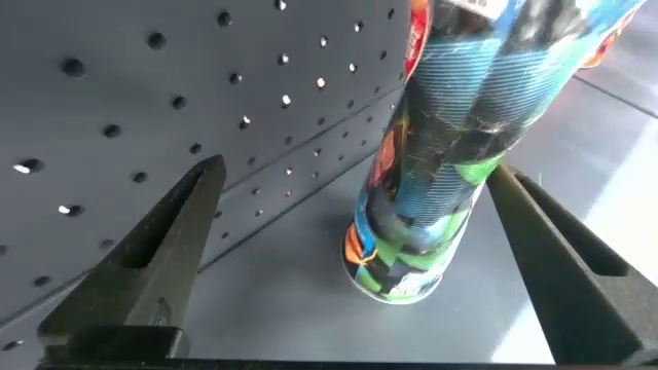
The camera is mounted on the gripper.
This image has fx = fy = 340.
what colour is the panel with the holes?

Dark grey

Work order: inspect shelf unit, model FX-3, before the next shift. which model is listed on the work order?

The work order lists model FX-3.

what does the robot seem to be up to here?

It looks like the gripper is lining up to grasp the cylindrical item between its jaws.

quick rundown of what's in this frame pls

A shiny, multicoloured printed cylinder stands on a grey surface beside a perforated panel, with dark gripper jaws at either side of the view.

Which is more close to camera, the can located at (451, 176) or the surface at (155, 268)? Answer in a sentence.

The surface at (155, 268) is closest.

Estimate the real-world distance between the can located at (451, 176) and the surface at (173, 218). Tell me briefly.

Somewhere around 9.1cm.

